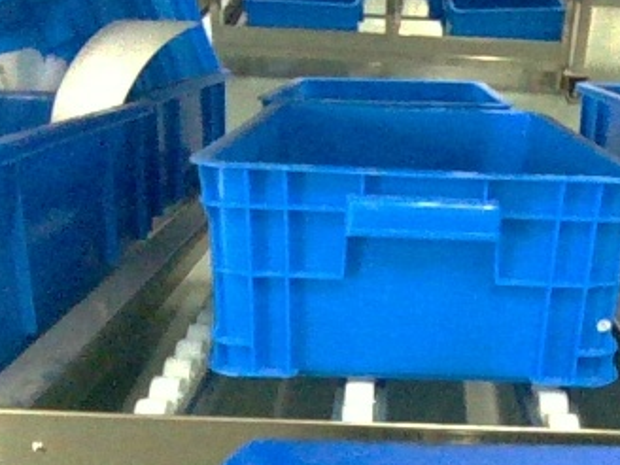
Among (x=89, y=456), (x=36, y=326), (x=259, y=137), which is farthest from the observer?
(x=259, y=137)

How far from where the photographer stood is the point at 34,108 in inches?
36.26

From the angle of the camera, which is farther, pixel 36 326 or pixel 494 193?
pixel 36 326

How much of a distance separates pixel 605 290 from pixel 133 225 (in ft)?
1.789

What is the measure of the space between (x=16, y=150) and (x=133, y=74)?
11.78 inches

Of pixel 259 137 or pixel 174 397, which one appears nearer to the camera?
pixel 174 397

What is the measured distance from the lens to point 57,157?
0.677 meters

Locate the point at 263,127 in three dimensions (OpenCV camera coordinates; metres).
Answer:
(-0.042, -0.100, 0.770)

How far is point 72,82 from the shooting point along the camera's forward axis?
893 millimetres

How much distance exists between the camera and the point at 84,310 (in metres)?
0.666

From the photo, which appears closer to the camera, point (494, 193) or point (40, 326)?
point (494, 193)

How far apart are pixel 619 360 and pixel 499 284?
0.561ft

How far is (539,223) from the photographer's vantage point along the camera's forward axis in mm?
513

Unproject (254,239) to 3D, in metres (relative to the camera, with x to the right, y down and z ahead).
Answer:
(-0.037, 0.006, 0.538)

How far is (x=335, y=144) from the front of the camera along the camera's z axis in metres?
0.929

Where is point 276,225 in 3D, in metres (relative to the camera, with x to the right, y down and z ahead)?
(-0.021, -0.004, 0.533)

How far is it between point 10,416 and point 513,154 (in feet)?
2.065

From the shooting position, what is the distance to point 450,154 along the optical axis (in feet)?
3.007

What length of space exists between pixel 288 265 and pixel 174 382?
0.132 m

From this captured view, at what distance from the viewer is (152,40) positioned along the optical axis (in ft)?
2.911

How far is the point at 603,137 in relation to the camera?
113.7cm

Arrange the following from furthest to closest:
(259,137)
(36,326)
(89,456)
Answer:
1. (259,137)
2. (36,326)
3. (89,456)

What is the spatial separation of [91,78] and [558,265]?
22.55 inches
